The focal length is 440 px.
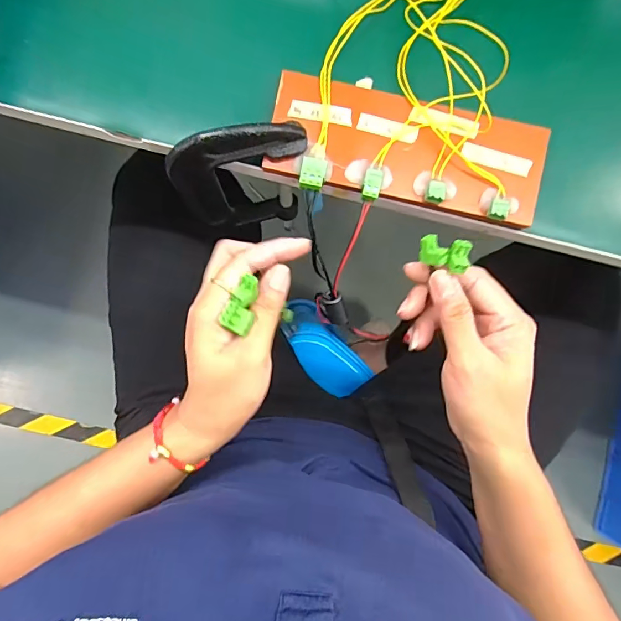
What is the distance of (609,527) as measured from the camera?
3.376ft

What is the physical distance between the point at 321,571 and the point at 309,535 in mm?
19

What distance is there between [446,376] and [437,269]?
0.071m

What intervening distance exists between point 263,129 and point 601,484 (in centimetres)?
119.0

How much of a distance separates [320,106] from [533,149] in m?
0.158

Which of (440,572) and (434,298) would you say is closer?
(440,572)

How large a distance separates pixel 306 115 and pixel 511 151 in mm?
154

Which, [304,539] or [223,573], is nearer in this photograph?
[223,573]

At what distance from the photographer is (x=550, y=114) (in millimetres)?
472

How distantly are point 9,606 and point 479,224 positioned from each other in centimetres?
36.0

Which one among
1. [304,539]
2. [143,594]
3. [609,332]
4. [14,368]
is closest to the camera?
[143,594]

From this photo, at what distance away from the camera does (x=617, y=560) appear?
3.446 feet

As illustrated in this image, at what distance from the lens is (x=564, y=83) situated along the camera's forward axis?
452 millimetres

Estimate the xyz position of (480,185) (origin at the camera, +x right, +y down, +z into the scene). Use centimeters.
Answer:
(12.0, -8.8, 31.6)

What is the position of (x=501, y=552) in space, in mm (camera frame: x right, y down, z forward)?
(140, 177, 325)

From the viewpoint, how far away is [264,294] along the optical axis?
29.1 centimetres

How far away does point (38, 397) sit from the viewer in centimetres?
106.0

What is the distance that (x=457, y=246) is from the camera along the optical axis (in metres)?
0.289

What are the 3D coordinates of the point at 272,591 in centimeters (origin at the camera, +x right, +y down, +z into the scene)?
(-1.8, 13.3, 20.7)

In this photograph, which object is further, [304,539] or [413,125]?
[413,125]

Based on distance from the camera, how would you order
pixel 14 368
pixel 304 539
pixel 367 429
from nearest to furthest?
pixel 304 539 → pixel 367 429 → pixel 14 368

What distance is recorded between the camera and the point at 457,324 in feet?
0.951

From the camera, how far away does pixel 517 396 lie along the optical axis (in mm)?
288
